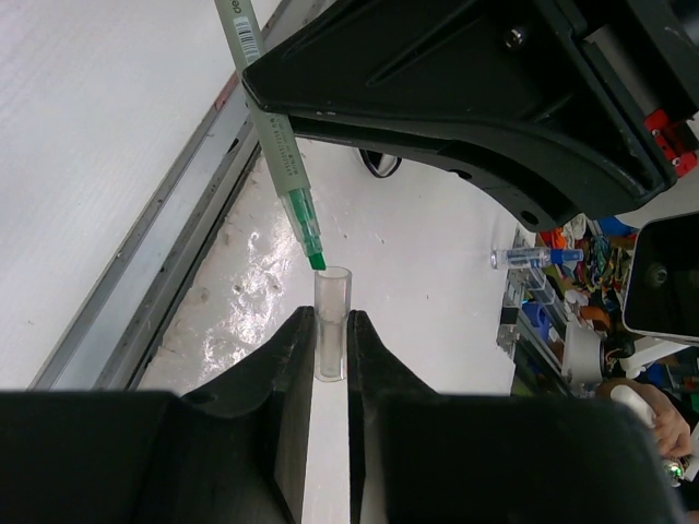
the point at (x=602, y=26) camera depth (mm): 118
the point at (x=174, y=309) distance from viewpoint (mm): 294
the point at (x=271, y=326) camera depth (mm): 346
depth to the point at (x=510, y=83) (mm): 128
3D dist the point at (x=602, y=26) to the point at (x=510, y=83) (mm): 27
